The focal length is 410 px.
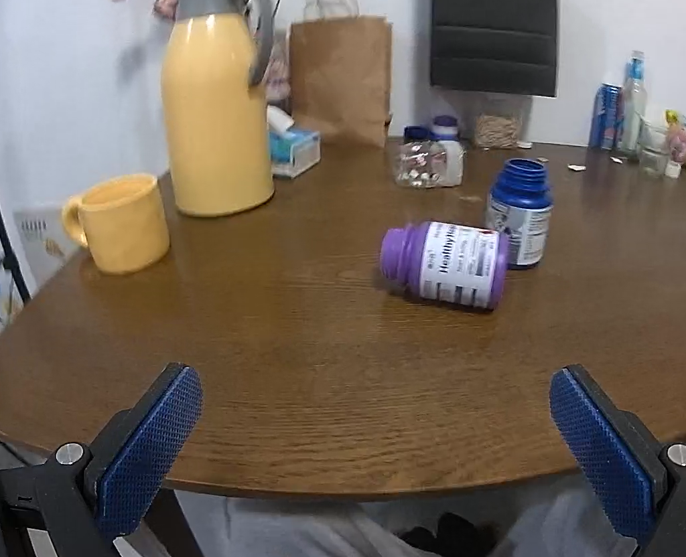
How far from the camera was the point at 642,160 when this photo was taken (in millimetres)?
662

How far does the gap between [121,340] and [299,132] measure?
1.488 ft

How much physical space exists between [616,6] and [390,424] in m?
1.02

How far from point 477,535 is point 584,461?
2.375 ft

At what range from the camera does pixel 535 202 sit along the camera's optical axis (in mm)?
338

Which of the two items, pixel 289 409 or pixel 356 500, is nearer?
pixel 356 500

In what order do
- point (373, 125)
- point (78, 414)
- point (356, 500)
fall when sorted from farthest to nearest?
1. point (373, 125)
2. point (78, 414)
3. point (356, 500)

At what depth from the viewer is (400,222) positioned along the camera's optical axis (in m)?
0.47

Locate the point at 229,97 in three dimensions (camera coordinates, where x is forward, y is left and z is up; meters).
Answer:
(0.432, 0.135, 0.206)

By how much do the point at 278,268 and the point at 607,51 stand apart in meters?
0.91

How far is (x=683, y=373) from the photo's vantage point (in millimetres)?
234

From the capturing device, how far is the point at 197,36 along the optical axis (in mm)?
394

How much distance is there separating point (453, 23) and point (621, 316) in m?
0.60

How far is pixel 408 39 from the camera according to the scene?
29.56 inches

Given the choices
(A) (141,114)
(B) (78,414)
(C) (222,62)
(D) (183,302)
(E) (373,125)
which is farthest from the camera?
(A) (141,114)

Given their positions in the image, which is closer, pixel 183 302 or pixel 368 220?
pixel 183 302

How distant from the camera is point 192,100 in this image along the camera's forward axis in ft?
1.39

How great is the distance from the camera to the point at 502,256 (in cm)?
29.2

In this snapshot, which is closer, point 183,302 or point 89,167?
point 183,302

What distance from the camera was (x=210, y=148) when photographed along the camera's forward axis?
45.6cm

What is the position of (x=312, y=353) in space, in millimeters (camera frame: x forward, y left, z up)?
(293, 22, -54)

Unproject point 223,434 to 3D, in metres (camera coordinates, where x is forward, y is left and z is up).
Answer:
(0.232, 0.074, -0.096)

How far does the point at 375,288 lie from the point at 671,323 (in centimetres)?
27.9
